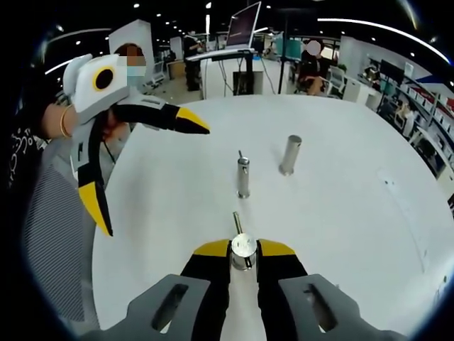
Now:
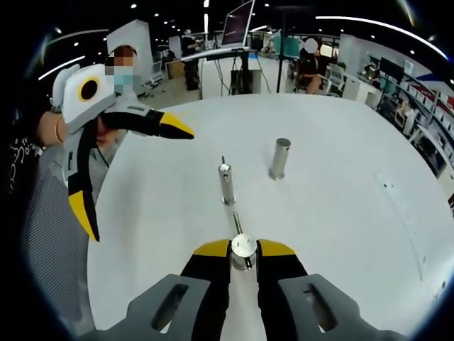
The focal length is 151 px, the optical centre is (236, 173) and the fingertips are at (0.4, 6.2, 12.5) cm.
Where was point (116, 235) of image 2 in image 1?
[125, 231]
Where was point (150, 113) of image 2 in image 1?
[165, 107]
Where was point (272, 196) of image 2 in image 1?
[282, 191]
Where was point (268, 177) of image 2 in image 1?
[278, 173]
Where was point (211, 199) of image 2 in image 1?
[222, 195]
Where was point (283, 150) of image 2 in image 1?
[295, 146]
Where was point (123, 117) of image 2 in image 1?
[137, 110]
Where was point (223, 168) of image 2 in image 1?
[243, 160]
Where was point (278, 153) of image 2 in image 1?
[289, 150]
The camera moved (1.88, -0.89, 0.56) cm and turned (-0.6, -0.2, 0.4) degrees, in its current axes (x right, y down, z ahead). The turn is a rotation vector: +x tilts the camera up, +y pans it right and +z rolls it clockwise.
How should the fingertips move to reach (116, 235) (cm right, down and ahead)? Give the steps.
Match in image 1: (125, 231)
Lens distortion: too large to triangulate
Estimated depth ≈ 15.8 cm
Right of the camera ≈ -18.1 cm
Down from the camera ≈ 9.4 cm
From the fingertips = (right, down, depth) - fingertips = (-18.1, 9.4, 15.8) - (0.4, 6.2, 12.5) = (-18.5, 3.2, 3.3) cm
Between the fingers? no
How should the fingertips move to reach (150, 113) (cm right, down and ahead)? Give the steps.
Match in image 1: (165, 107)
Lens distortion: too large to triangulate
Estimated depth ≈ 15.5 cm
Right of the camera ≈ -10.7 cm
Down from the camera ≈ -7.5 cm
From the fingertips = (right, down, depth) - fingertips = (-10.7, -7.5, 15.5) - (0.4, 6.2, 12.5) = (-11.1, -13.7, 3.0) cm
Between the fingers? no
